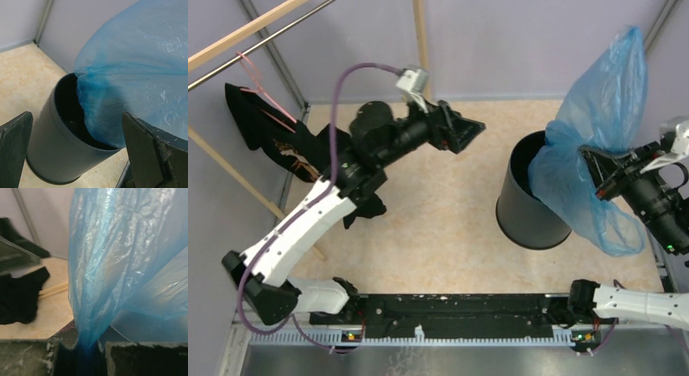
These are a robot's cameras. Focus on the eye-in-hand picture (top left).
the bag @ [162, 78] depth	0.258m.
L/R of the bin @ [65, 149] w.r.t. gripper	Left.
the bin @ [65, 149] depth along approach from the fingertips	0.063m.
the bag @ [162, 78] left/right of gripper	Right.
